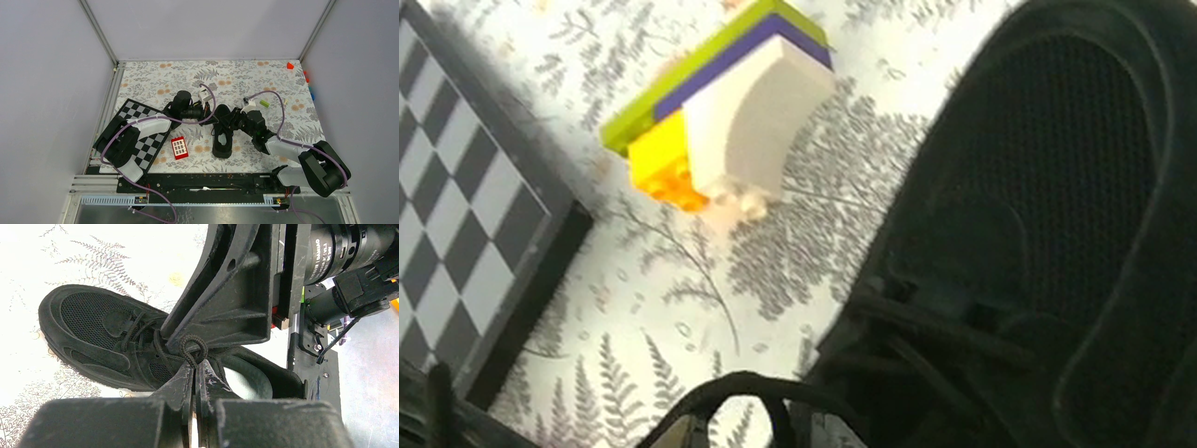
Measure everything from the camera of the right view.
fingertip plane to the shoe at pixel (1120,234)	3 centimeters
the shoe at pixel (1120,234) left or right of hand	Right
